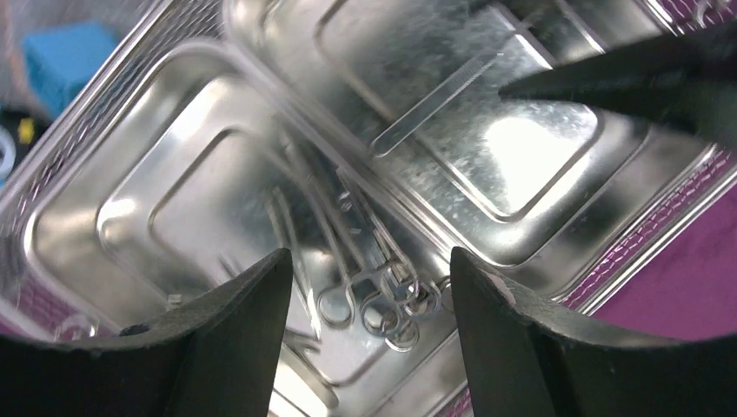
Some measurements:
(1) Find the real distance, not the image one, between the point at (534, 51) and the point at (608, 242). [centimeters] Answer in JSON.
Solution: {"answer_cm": 12.1}
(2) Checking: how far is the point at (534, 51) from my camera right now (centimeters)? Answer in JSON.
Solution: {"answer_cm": 22.9}
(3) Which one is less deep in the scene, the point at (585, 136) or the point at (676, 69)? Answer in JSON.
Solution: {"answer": "point at (676, 69)"}
